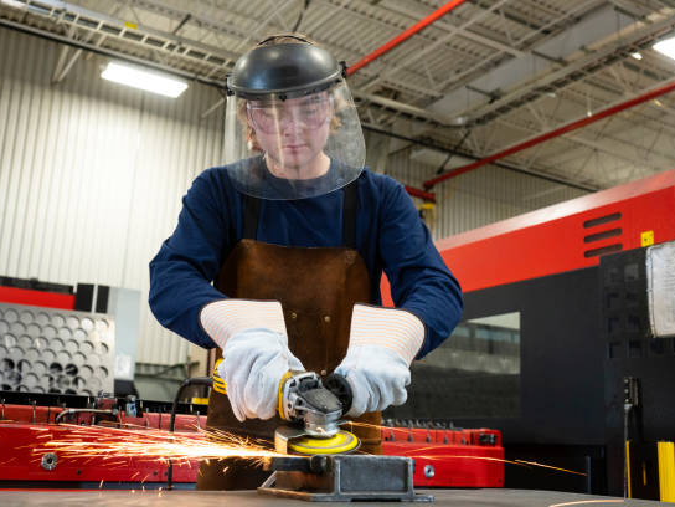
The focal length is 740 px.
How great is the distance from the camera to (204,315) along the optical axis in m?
1.42

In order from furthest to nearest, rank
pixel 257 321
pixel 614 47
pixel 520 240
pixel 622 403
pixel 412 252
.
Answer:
1. pixel 614 47
2. pixel 520 240
3. pixel 622 403
4. pixel 412 252
5. pixel 257 321

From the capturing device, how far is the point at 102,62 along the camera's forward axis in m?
9.00

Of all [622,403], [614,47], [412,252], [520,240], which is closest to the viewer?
[412,252]

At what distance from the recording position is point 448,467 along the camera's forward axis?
2.91 meters

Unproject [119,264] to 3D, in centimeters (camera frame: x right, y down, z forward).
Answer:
(-251, 12, 862)

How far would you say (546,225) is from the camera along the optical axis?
3.45 metres

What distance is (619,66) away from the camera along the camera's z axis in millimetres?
8615

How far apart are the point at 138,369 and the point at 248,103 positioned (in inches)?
296

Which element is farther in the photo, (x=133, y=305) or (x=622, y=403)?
(x=133, y=305)

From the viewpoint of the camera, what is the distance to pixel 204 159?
9.40 meters

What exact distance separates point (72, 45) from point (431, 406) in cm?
638

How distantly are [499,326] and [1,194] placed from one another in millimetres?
6360

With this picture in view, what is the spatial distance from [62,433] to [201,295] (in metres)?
0.92

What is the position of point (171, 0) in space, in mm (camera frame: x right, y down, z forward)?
(-1766, -2693, 7953)

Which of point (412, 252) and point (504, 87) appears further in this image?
point (504, 87)

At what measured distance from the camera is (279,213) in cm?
170

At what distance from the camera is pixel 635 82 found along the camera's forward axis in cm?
873

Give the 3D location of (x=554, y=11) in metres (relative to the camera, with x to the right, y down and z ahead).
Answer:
(2.31, -2.58, 7.90)

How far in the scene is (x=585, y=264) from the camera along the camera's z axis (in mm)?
3180

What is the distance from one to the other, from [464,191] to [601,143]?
2.08m

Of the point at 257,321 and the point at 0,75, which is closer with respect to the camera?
the point at 257,321

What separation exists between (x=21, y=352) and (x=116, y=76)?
559 centimetres
